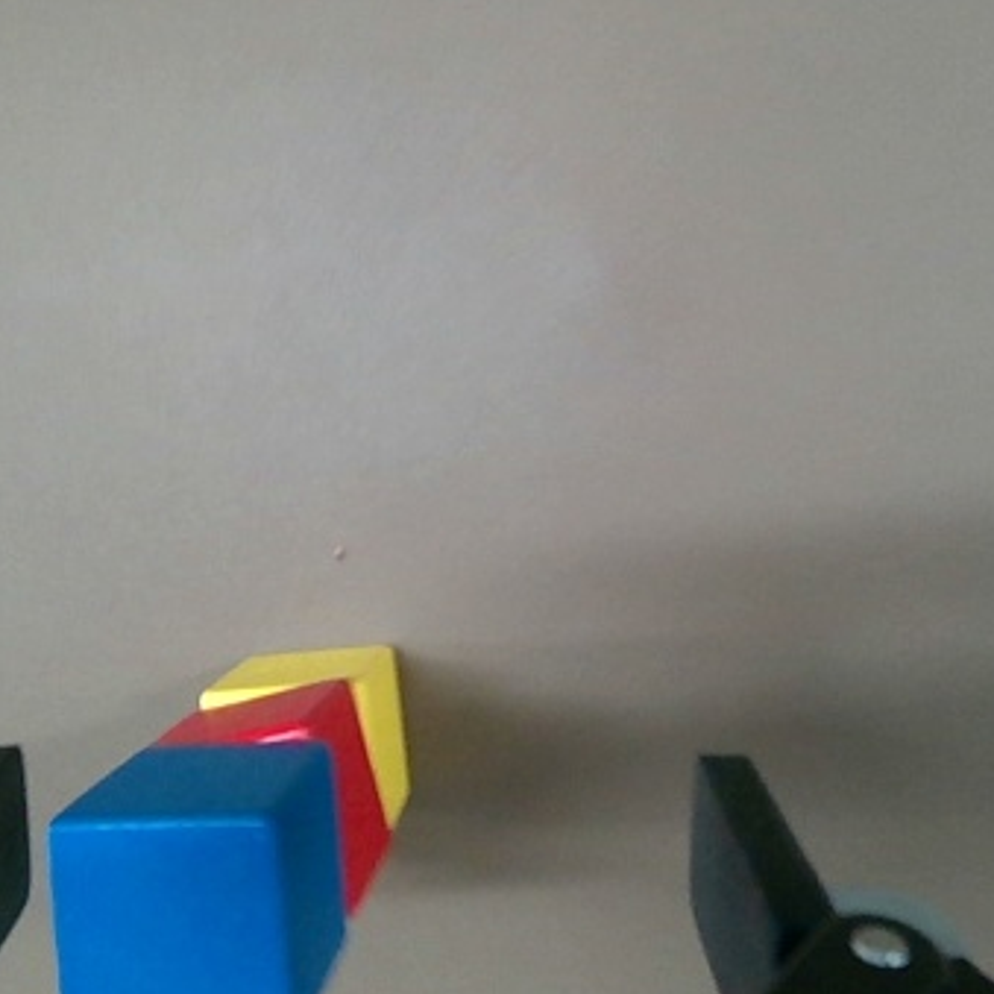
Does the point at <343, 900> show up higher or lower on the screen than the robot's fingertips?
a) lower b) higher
a
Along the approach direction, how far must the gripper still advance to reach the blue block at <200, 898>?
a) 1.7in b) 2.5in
a
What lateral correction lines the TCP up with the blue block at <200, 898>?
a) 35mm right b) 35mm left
b
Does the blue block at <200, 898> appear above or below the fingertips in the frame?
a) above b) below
b
